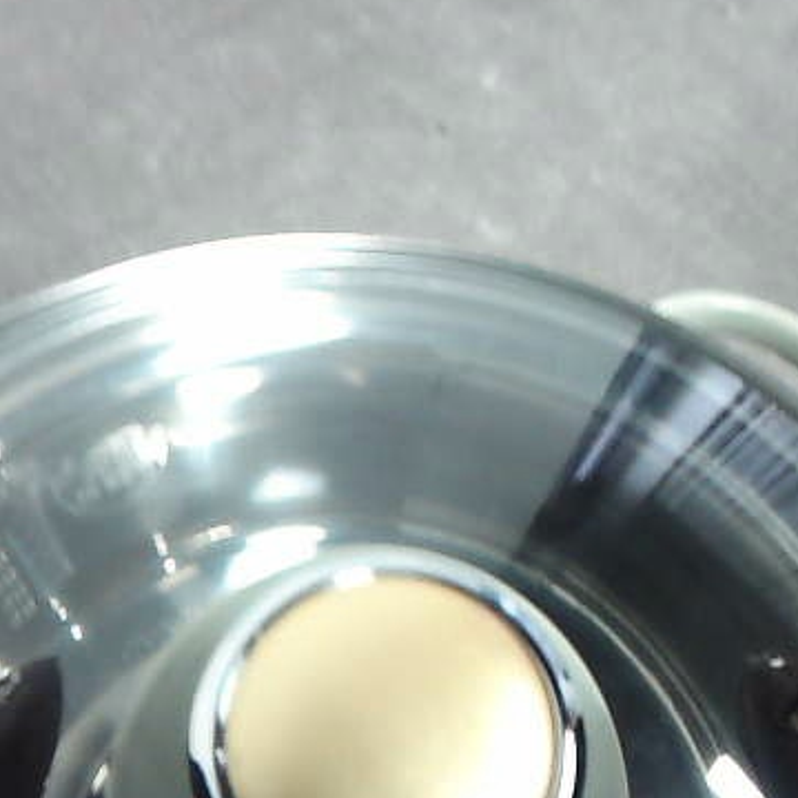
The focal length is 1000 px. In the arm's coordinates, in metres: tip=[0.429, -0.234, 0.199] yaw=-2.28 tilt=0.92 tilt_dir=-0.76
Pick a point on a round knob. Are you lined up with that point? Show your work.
Round knob: at (393, 748)
Spot straight below the gripper: (403, 685)
Error right in the image ≈ -0.002 m
Error up in the image ≈ -0.012 m
Image right, in the arm's axes = (cos(yaw), sin(yaw)) = (cos(-2.28), sin(-2.28)) = (-0.651, -0.759)
Image up, in the arm's axes = (-sin(yaw), cos(yaw)) = (0.759, -0.651)
Move = error right * image right + error up * image up = -0.002 * (-0.651, -0.759) + (-0.012) * (0.759, -0.651) = (-0.008, 0.009) m
Goal = tip + move = (0.429, -0.234) + (-0.008, 0.009) = (0.421, -0.225) m
Length of the move = sqrt((-0.008)^2 + 0.009^2) = 0.012 m
Lined up (within 0.02 m)? 0.012 < 0.02, so yes
